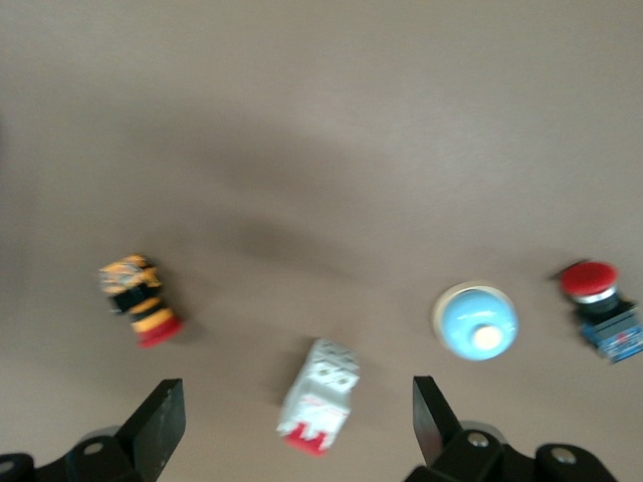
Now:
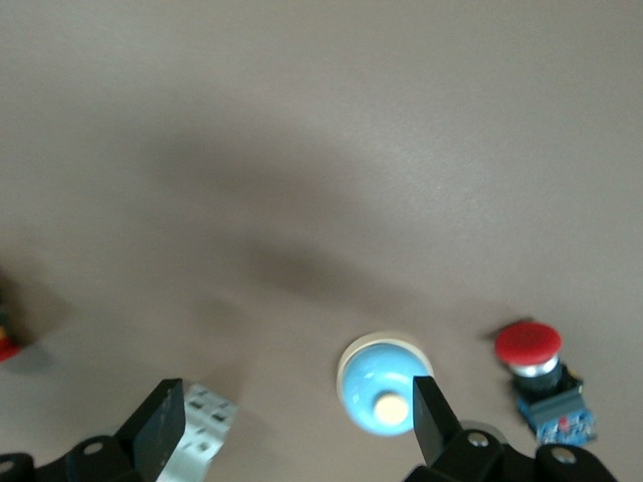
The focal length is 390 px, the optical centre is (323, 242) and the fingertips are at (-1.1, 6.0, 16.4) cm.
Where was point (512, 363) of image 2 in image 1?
[575, 295]
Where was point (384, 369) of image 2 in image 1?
[475, 310]
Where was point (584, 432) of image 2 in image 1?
[640, 343]
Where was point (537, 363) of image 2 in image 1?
[596, 292]
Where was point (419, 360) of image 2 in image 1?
[501, 301]
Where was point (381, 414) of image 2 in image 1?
[479, 342]
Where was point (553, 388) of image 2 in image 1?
[611, 310]
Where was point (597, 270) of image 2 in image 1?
[641, 214]
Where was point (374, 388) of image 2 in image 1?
[469, 324]
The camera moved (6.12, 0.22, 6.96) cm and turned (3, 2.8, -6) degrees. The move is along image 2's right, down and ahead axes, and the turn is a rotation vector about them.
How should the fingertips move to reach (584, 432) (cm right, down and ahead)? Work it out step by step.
In image 1: (640, 343)
Lens distortion: small
Corrected for the turn = (640, 343) rotated by (-3, -2.8, 6) degrees = (602, 392)
Disparity in y = 392 - 432 = -40 px
Pixels from centre = 392 - 242 = 150 px
Depth = (focal length × move down - pixels from centre × move ahead) / disparity = (390 × 0.22 - 150 × 6.96) / (-40) = (85.8 - 1044) / (-40) = -958.2 / (-40) = 24.0 cm
Right of the camera ≈ 16.3 cm
Down from the camera ≈ 11.8 cm
Offset = (right, down, depth) - fingertips = (16.3, 11.8, 24.0) - (-1.1, 6.0, 16.4) = (17.4, 5.8, 7.6) cm
Would the fingertips close on that exact spot? no
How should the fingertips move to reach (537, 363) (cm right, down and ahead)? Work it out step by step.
In image 1: (596, 292)
Lens distortion: small, but there's too little parallax to triangulate reliably
Depth by eye ≈ 22.6 cm
Right of the camera = (x - centre x) × depth / focal length = (537 - 323) × 22.6 / 390 = 12.4 cm
Down from the camera = (y - centre y) × depth / focal length = (363 - 242) × 22.6 / 390 = 7.0 cm
Offset = (right, down, depth) - fingertips = (12.4, 7.0, 22.6) - (-1.1, 6.0, 16.4) = (13.5, 1.0, 6.2) cm
Would the fingertips close on that exact spot? no
